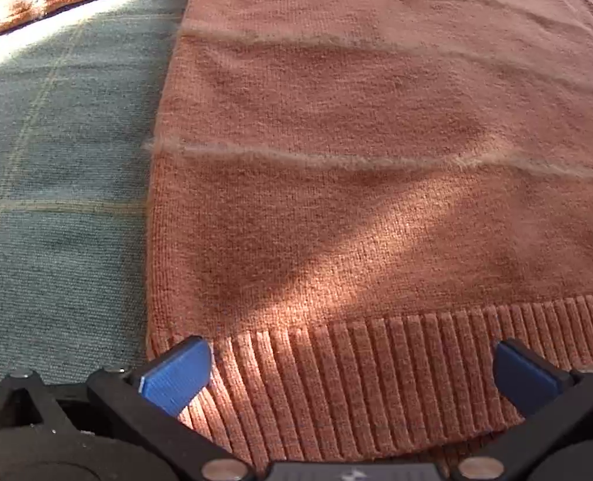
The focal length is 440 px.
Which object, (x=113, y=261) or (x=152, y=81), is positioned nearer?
(x=113, y=261)

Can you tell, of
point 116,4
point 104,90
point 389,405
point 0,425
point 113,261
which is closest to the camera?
point 0,425

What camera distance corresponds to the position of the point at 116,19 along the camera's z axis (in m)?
0.248

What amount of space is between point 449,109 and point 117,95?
183 mm

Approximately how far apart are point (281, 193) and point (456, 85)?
0.429 ft

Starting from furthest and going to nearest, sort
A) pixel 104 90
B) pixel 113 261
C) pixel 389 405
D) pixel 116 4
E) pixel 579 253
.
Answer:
pixel 116 4, pixel 104 90, pixel 579 253, pixel 113 261, pixel 389 405

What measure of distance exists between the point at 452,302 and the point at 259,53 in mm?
167

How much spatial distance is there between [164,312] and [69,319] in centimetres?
4.3

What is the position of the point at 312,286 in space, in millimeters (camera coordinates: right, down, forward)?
(6, 18, 169)

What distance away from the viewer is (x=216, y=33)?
231 mm

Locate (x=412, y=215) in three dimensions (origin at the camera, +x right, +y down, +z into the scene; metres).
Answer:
(0.052, -0.012, 0.191)

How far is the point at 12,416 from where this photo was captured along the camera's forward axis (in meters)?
0.076

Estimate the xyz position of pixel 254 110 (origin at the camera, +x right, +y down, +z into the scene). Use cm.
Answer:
(-2.2, -6.4, 20.9)

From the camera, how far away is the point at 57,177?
0.189 meters

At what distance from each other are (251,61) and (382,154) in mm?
91

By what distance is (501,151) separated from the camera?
0.701ft

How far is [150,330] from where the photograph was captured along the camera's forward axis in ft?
0.501

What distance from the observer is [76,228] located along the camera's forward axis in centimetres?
17.6

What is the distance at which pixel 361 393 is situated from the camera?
0.150 m

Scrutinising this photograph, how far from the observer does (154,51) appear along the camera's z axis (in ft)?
0.771

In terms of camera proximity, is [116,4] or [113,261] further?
[116,4]

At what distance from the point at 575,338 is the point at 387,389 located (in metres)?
0.098
